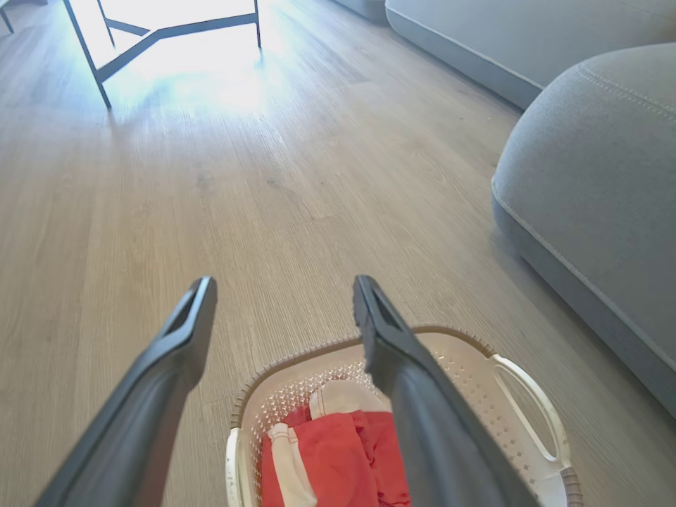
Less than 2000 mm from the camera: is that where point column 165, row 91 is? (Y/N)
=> Y
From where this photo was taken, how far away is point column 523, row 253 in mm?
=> 628 mm
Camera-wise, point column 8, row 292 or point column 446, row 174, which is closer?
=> point column 8, row 292
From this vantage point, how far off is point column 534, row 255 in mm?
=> 598 mm
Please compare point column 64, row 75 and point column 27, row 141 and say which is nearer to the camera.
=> point column 27, row 141
